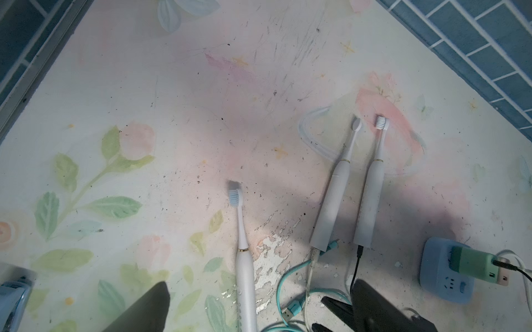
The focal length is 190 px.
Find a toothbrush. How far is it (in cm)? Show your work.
Position in the image: (329, 209)
Endpoints: (317, 248), (359, 118)
Size in pixels = √((359 - 317)² + (248 - 118)²) = 137 px
Real size ≈ 21.5 cm
Distance from the camera = focal length × real size / size in pixels = 190 × 21.5 / 137 = 29.8 cm
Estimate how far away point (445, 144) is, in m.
0.377
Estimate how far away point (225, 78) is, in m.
0.268
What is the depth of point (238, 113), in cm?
27.0
